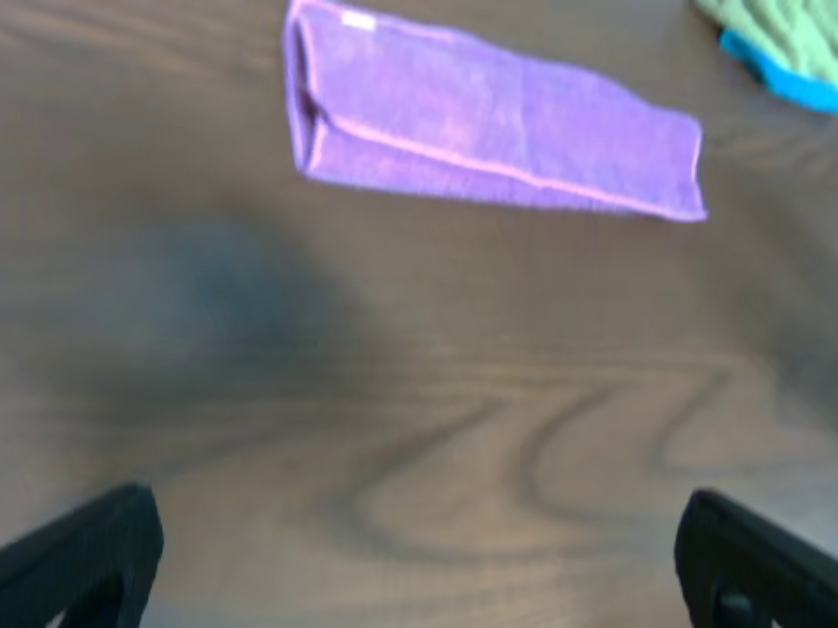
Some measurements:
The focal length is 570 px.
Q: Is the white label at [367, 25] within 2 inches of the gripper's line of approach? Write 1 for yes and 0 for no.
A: 0
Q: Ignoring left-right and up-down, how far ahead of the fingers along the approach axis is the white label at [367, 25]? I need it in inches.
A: 9.8
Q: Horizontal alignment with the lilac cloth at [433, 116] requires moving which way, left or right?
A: right
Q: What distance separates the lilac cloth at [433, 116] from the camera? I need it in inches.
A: 11.2
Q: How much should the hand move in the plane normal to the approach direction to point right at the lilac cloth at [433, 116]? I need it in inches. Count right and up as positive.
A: [0.4, 1.5]
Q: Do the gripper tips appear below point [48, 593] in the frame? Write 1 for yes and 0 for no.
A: 0
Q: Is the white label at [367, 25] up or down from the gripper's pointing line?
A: up
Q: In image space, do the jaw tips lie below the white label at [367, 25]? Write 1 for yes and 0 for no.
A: 1
